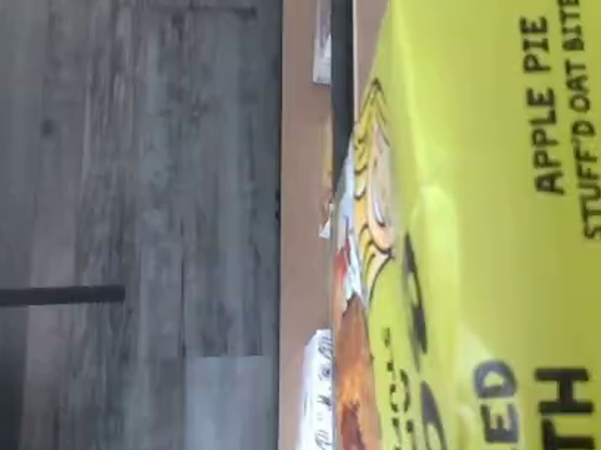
Q1. please estimate depth for the surface at (327, 415)
Report lengths in inches. Roughly is fine. Write numbers in words.
A1. twenty-nine inches

Q2. please estimate depth for the surface at (247, 446)
Report lengths in inches. Roughly is fine. Write numbers in words.
A2. thirty-eight inches

Q3. please estimate depth for the surface at (136, 92)
Report lengths in inches. Roughly is fine. Write numbers in words.
A3. forty-two inches

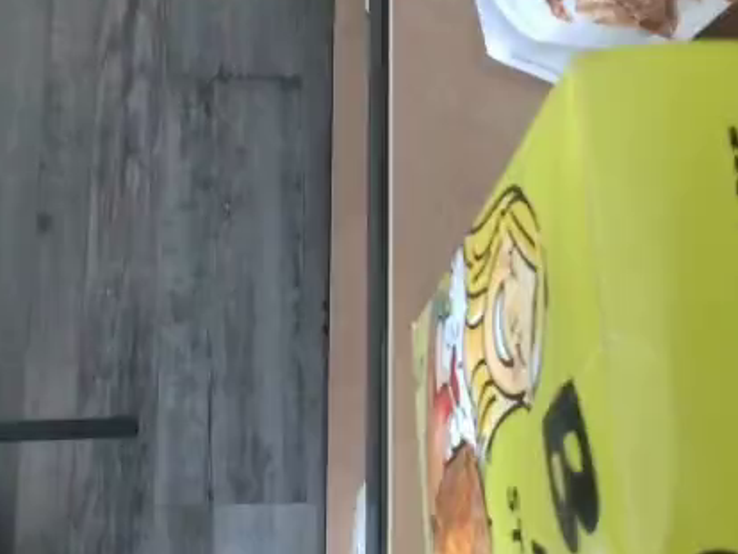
Q4. please estimate depth for the surface at (47, 175)
Report lengths in inches. Roughly is fine. Write numbers in words.
A4. forty-one inches

Q5. please estimate depth for the surface at (471, 353)
Report lengths in inches. Roughly is fine. Write numbers in words.
A5. eight inches

Q6. please estimate depth for the surface at (428, 366)
Report lengths in inches. Roughly is fine. Write numbers in words.
A6. nine inches

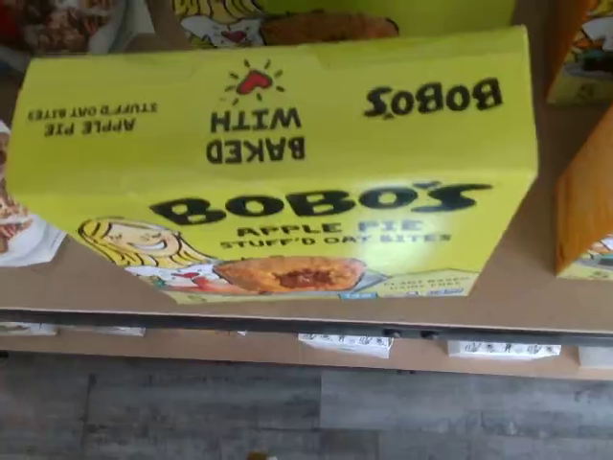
Q7. please estimate depth for the surface at (398, 170)
Report lengths in inches. Roughly is fine. Write numbers in words.
A7. six inches

Q8. please estimate depth for the surface at (185, 385)
Report lengths in inches. Roughly is fine. Write numbers in words.
A8. forty-one inches

Q9. please estimate depth for the surface at (351, 50)
Report lengths in inches. Roughly is fine. Write numbers in words.
A9. seven inches

